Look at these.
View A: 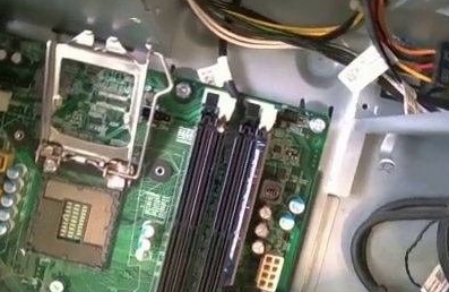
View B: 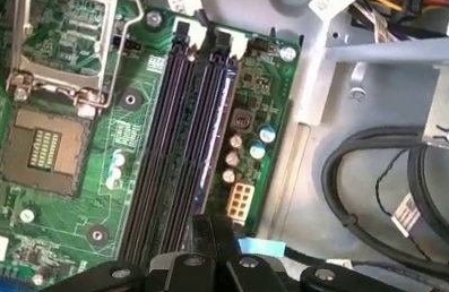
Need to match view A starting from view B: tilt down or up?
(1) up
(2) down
(1) up
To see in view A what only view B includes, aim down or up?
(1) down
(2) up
(1) down
